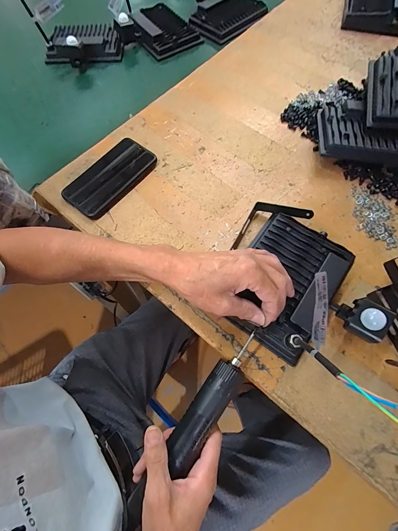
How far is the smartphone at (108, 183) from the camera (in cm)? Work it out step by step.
Edge pixels: (75, 208), (144, 148)
True size across the line of sight ≈ 15.5 cm
Size in the image = sqrt((144 - 75)^2 + (208 - 148)^2) = 91 px
Focal length ≈ 260 px
Distance = focal length * true size / size in the image = 260 * 15.5 / 91 = 44.3 cm
